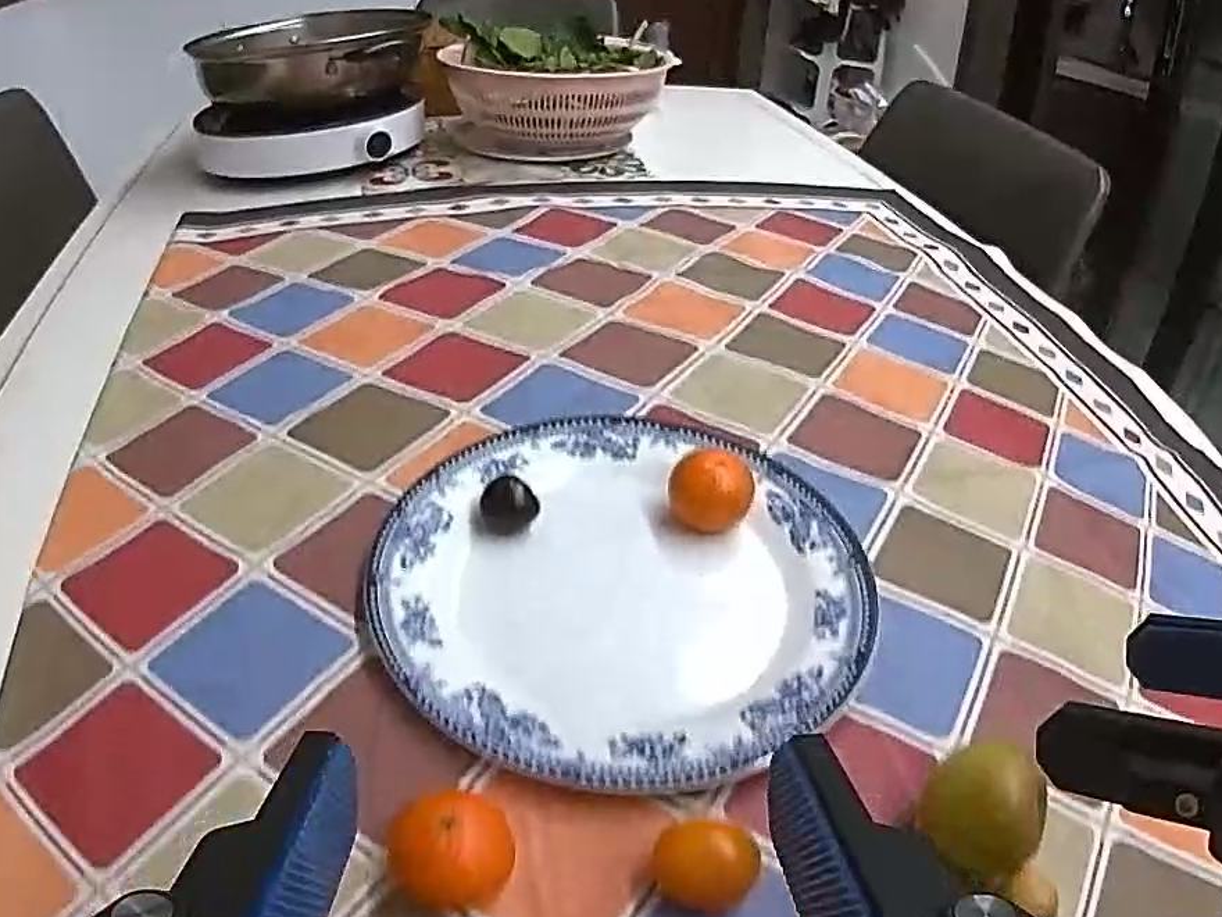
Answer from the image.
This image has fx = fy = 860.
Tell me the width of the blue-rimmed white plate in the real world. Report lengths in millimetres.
215

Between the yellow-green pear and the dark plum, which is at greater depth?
dark plum

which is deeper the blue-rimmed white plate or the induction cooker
induction cooker

